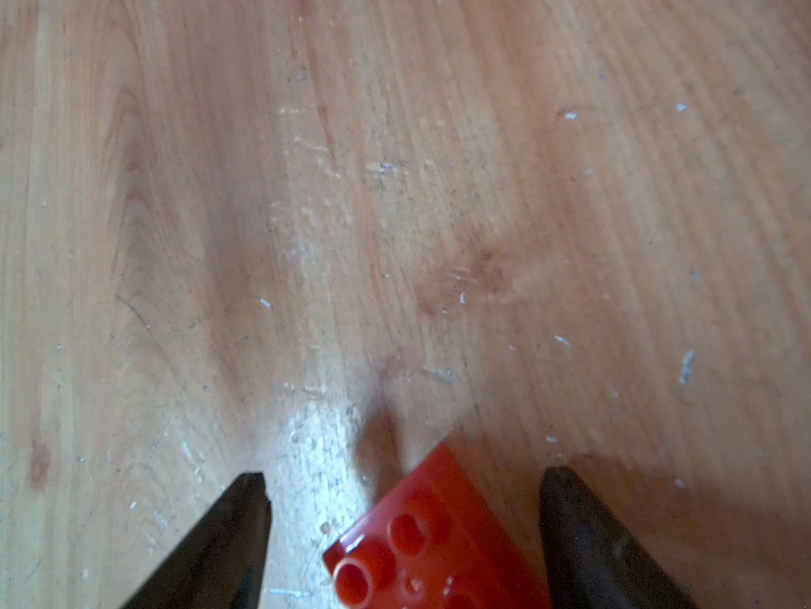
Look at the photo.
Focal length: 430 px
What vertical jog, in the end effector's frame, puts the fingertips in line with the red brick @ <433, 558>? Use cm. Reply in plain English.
Just 0.5 cm down.
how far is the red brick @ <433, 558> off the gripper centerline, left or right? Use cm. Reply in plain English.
Should be 0.6 cm right.
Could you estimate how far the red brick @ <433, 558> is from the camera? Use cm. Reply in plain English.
It's 8.8 cm away.
